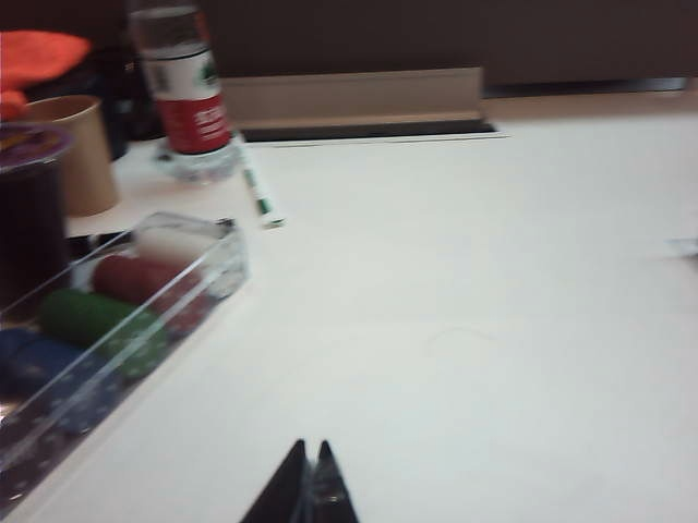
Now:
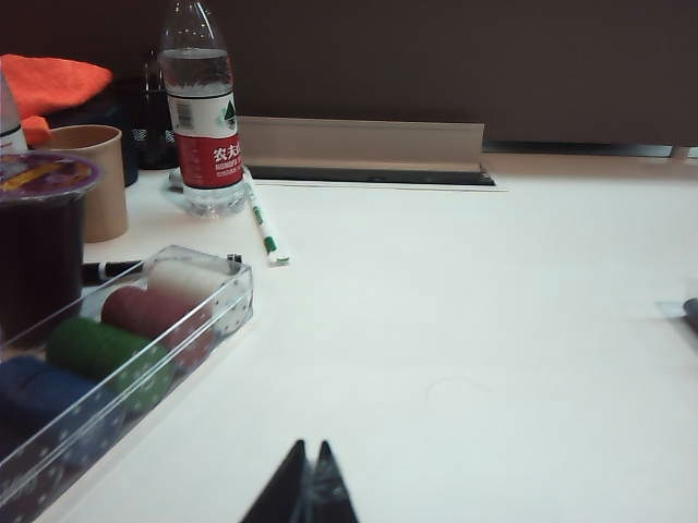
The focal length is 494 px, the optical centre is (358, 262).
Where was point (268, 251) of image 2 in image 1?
[262, 213]
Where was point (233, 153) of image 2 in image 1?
[217, 115]
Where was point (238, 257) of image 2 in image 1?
[229, 221]
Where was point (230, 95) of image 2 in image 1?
[206, 54]
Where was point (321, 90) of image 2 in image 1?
[306, 45]
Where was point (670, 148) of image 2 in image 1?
[678, 80]
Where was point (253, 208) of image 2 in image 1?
[244, 171]
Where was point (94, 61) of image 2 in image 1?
[69, 32]
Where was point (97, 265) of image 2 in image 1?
[86, 238]
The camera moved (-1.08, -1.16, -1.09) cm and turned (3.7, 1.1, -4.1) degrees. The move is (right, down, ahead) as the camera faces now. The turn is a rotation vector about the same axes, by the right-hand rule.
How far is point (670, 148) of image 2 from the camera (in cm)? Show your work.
Match in image 1: (678, 80)
Lens distortion: small
Without the rotation = (678, 80) rotated by (-3.7, -1.1, 4.1) degrees = (669, 139)
Parallax in y = 139 - 148 = -9 px, too small to triangulate
Depth by eye ~ 76.7 cm
